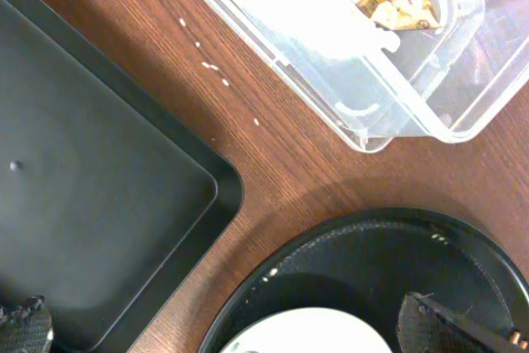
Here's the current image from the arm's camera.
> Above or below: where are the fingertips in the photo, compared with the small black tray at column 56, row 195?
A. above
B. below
B
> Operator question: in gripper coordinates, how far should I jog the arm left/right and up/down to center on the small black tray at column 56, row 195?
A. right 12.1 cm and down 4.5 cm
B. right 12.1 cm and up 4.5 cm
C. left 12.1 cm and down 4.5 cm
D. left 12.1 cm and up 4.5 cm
C
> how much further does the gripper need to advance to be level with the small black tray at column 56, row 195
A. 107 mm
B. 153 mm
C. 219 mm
B
